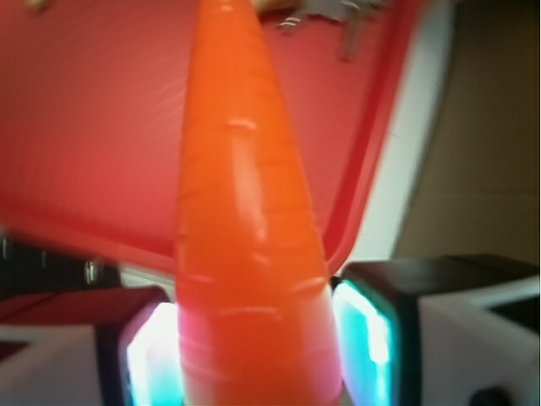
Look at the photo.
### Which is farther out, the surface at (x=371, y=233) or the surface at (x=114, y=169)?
the surface at (x=371, y=233)

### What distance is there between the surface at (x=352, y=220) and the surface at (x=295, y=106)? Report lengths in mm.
86 mm

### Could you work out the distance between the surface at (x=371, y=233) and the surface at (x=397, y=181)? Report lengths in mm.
44 mm

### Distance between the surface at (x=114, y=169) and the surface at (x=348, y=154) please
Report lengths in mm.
157 mm

